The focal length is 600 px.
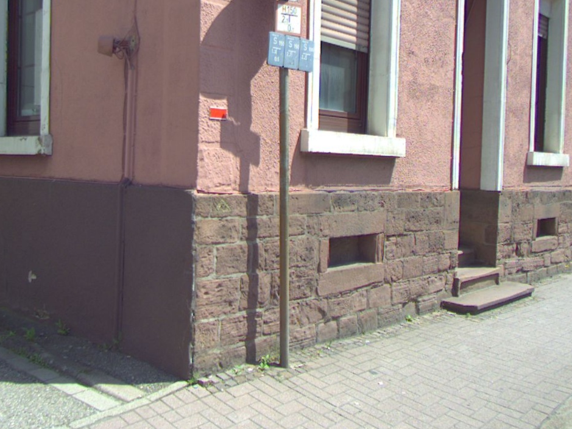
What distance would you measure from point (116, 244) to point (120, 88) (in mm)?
1061

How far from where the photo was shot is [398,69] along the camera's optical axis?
17.6 feet

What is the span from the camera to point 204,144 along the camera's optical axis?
12.0ft

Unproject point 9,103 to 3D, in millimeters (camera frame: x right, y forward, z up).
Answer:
(-2641, 5406, 1017)

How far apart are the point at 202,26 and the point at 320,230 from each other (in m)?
1.74

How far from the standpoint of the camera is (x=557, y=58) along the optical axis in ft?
28.8

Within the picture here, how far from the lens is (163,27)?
3.81 metres

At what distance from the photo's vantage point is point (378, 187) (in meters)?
5.23

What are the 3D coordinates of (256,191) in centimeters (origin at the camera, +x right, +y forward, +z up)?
(-20, 404, 15)

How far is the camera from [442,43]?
5958mm

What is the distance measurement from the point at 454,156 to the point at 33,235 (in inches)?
159

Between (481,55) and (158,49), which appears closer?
(158,49)

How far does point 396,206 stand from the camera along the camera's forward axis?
5441mm

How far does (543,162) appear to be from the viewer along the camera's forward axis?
26.7ft

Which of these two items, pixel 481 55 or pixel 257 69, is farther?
pixel 481 55

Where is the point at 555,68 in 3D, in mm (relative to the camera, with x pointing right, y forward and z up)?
(3522, 8784, 1890)

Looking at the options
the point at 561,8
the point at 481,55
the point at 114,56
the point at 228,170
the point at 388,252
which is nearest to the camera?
the point at 228,170

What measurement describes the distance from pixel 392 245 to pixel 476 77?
9.41 feet

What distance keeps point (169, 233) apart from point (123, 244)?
0.44m

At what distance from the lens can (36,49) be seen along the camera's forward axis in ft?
16.3

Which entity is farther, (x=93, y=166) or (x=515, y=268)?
(x=515, y=268)

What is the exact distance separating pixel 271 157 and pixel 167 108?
31.6 inches

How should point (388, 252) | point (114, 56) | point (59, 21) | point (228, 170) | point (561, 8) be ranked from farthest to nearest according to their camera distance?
point (561, 8)
point (388, 252)
point (59, 21)
point (114, 56)
point (228, 170)
